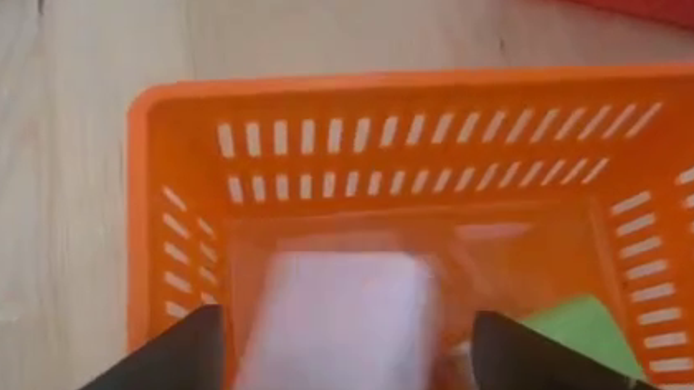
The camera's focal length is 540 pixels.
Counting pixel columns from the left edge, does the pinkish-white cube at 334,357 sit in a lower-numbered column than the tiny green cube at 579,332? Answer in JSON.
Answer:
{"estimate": "yes"}
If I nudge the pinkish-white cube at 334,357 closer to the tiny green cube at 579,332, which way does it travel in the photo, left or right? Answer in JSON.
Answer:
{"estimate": "right"}
